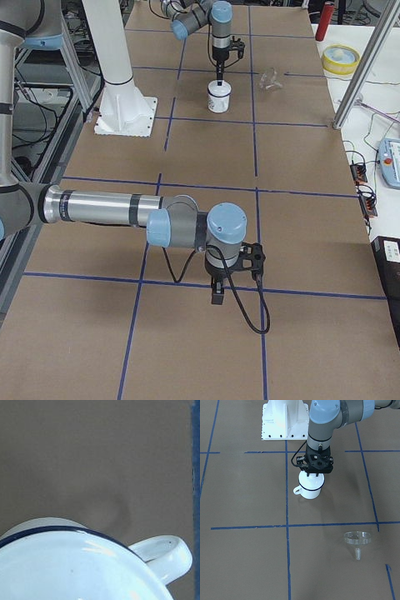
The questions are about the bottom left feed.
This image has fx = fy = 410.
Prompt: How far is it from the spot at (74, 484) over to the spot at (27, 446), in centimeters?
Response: It comes to 4.3 centimeters.

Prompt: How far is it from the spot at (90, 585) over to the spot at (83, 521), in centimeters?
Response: It comes to 12.6 centimeters.

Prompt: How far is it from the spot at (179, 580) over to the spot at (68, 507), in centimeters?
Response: It comes to 9.4 centimeters.

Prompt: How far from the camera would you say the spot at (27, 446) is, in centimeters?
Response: About 28.1 centimeters from the camera.

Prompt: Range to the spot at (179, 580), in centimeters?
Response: Close to 30.5 centimeters.

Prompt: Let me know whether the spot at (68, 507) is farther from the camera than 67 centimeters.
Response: No.

